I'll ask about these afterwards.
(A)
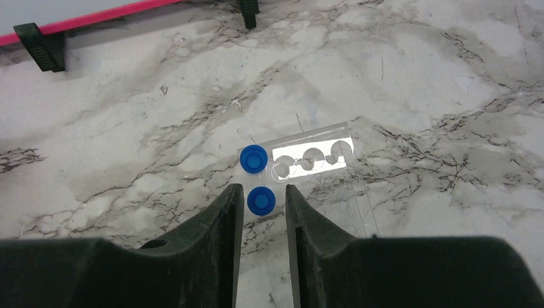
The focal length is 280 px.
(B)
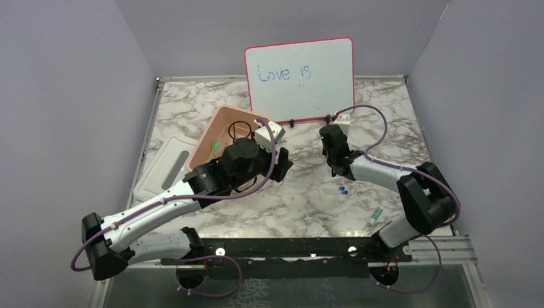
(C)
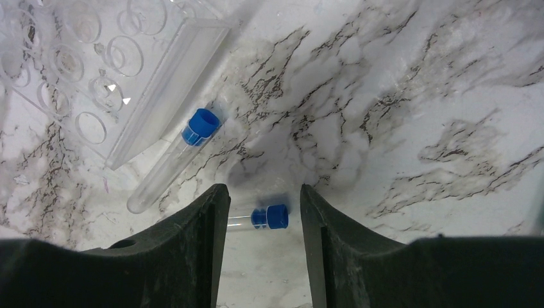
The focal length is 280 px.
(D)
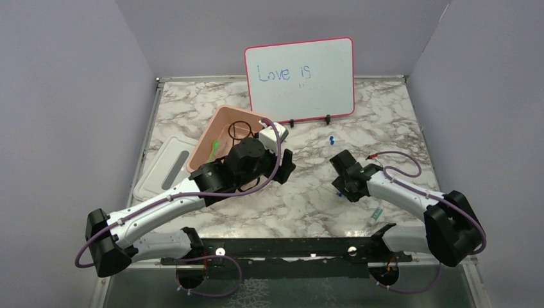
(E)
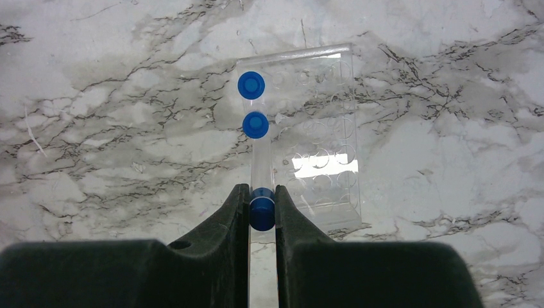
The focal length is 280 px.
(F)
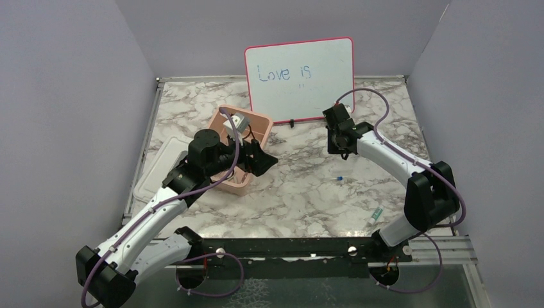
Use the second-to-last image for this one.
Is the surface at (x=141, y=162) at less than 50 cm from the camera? Yep
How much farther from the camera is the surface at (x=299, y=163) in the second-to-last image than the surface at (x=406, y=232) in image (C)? 8.1 cm
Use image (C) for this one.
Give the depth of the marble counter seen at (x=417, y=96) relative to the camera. 12.2 cm
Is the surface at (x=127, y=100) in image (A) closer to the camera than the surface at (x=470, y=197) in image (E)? Yep
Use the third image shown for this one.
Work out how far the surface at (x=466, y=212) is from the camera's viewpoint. 14.1 cm
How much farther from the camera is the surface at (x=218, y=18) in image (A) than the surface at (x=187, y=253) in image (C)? 14.7 cm
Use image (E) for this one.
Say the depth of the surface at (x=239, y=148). 22.7 cm
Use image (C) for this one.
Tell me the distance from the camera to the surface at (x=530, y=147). 12.2 cm
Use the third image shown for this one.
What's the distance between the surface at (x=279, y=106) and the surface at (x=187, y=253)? 8.0 cm
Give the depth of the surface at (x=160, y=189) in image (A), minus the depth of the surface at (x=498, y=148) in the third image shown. 8.3 cm
